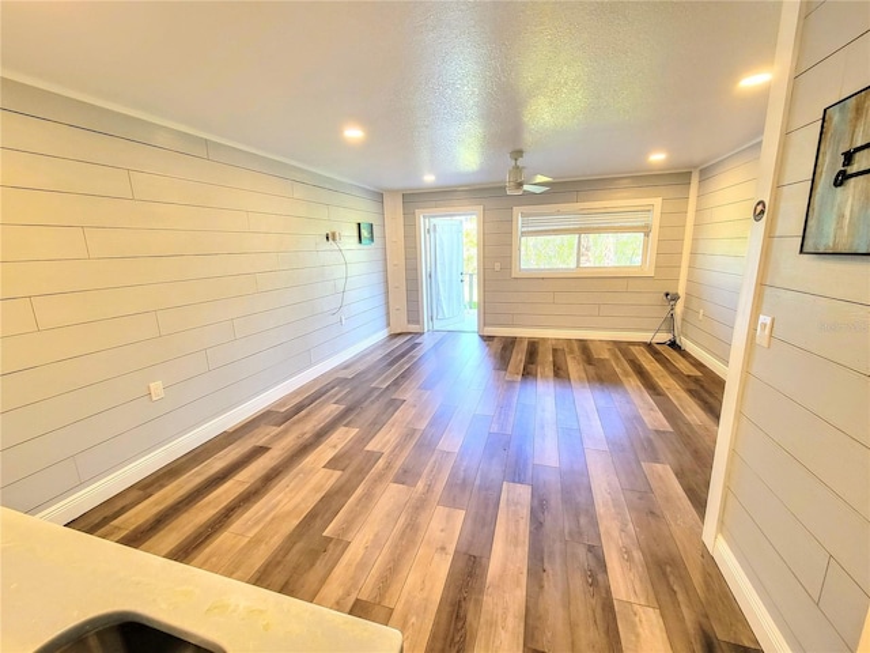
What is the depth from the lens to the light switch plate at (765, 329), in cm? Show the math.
Edges: (766, 315), (761, 346)
True size across the view ≈ 11.5 cm
Apparent size = √((766 - 761)² + (346 - 315)²) = 31 px
Focal length ≈ 350 px
Depth = focal length · true size / apparent size = 350 · 11.5 / 31 = 129.8 cm
